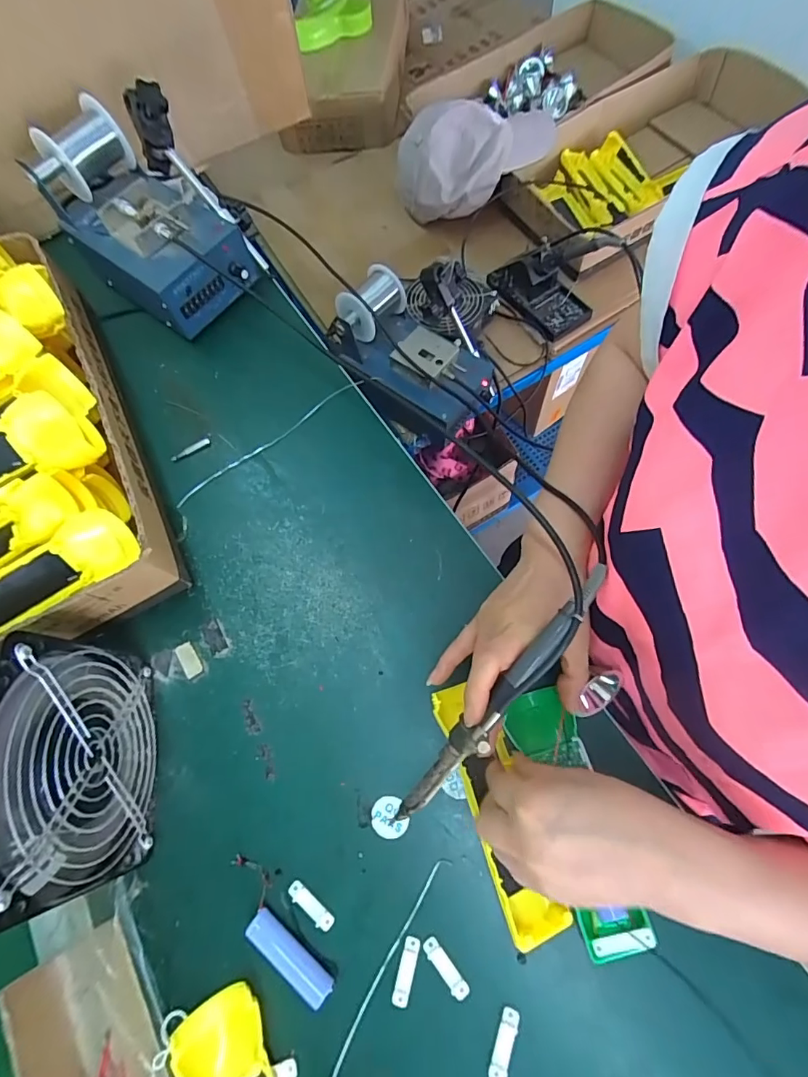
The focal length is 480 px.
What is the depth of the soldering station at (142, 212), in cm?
50.5
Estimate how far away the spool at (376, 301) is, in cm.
61.5
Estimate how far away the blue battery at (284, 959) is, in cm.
31.8
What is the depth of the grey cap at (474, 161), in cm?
74.8
